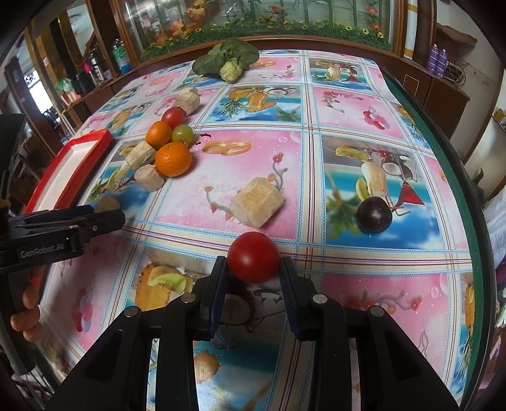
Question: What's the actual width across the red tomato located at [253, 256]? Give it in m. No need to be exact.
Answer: Something like 0.03 m.

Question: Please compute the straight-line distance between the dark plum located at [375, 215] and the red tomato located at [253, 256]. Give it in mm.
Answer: The distance is about 88 mm.

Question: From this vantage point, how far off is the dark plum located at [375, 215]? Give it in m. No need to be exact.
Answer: That's 0.12 m.

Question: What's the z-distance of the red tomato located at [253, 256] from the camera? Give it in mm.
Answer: 103 mm from the camera.

